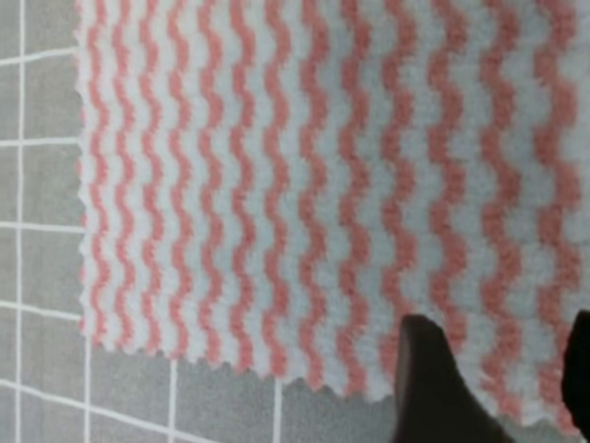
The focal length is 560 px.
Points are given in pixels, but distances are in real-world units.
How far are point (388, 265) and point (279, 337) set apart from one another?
4.6 centimetres

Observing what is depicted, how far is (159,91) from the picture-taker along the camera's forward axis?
0.693 ft

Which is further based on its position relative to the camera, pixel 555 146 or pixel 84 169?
pixel 84 169

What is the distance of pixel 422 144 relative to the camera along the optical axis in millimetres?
162

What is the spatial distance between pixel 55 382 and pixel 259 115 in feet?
0.499

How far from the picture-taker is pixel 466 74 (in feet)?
0.511

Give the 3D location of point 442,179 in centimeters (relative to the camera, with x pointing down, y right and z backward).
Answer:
(-1.7, 4.5, -16.0)

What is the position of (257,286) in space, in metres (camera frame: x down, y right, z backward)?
(0.017, -0.009, -0.192)

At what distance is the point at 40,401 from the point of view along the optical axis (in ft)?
0.837

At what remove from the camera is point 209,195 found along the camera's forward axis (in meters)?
0.201

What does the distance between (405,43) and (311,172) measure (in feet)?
0.154

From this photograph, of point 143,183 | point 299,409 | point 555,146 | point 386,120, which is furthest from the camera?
point 143,183

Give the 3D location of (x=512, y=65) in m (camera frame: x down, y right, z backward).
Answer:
(-0.046, 0.060, -0.150)

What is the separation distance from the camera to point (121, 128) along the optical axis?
8.75 inches

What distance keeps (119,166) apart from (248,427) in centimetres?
11.1

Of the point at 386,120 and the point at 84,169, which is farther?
the point at 84,169

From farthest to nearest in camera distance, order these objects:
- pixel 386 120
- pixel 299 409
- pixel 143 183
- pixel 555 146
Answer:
1. pixel 143 183
2. pixel 299 409
3. pixel 386 120
4. pixel 555 146

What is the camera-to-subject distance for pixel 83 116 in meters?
0.234

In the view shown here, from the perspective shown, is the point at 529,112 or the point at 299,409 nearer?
the point at 529,112

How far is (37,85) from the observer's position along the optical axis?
24.9 cm

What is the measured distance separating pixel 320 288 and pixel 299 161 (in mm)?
42

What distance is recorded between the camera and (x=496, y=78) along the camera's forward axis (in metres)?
0.152

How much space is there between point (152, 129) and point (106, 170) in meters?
0.029
